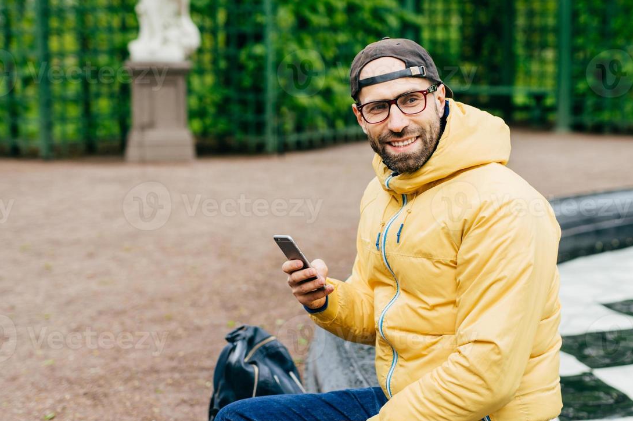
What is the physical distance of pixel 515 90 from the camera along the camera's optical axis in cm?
1336

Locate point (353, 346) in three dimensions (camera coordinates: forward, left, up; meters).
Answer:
(3.13, -0.14, -0.51)

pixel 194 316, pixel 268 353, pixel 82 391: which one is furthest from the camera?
pixel 194 316

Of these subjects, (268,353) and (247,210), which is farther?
(247,210)

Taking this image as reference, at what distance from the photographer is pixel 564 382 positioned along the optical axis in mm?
3359

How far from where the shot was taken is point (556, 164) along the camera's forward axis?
935 cm

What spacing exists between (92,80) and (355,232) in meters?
5.66

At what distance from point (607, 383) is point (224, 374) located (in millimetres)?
1625

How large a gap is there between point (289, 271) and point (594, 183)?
248 inches

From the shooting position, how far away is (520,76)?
14.2m

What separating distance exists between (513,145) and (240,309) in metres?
7.66

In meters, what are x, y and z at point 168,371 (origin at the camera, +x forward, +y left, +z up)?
(3.57, 0.63, -0.69)

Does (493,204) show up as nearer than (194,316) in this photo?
Yes

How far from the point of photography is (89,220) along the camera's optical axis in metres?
6.54

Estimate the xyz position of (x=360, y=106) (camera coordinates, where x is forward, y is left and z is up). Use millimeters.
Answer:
(2131, -112, 265)

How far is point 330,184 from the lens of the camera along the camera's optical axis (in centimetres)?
822

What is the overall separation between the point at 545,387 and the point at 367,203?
0.71 meters

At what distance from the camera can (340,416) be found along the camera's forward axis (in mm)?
2304

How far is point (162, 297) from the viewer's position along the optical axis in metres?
4.62

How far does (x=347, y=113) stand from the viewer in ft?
39.1

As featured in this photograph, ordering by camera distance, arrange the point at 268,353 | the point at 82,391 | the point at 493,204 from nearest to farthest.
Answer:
the point at 493,204
the point at 268,353
the point at 82,391

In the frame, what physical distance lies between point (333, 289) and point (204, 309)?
2.23 m

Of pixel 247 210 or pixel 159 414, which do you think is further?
pixel 247 210
